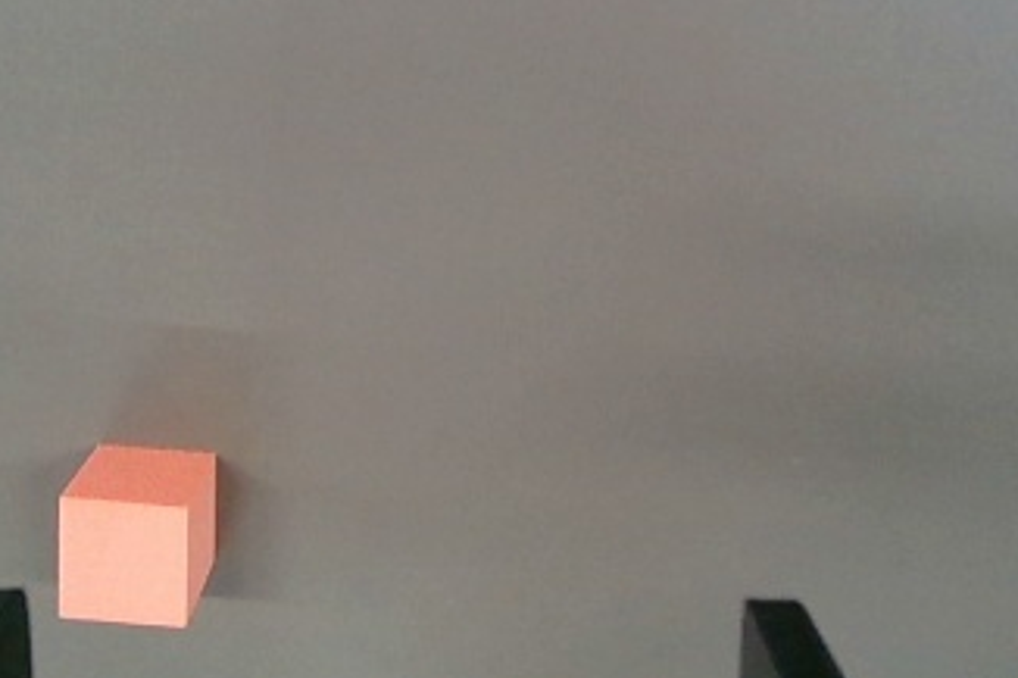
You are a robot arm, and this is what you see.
<question>which way would the orange block at pixel (138, 510) have to go, left or right, to be in the middle of the frame horizontally?</question>
<answer>Right</answer>
<question>Is the orange block at pixel (138, 510) thinner than 4 centimeters in width? (yes/no)</question>
<answer>No</answer>
